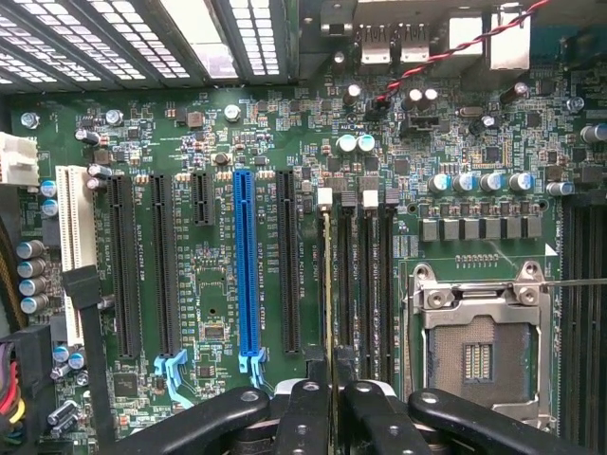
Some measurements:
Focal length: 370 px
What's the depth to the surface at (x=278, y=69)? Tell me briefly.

Approximately 6.5 inches.

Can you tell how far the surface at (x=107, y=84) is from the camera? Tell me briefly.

It's 6.9 inches away.

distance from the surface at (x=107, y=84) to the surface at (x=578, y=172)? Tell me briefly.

About 9.3 inches, straight-line.

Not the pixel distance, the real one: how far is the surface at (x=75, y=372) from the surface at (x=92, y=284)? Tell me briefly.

I'd say 2.2 inches.

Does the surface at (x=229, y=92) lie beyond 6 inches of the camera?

yes

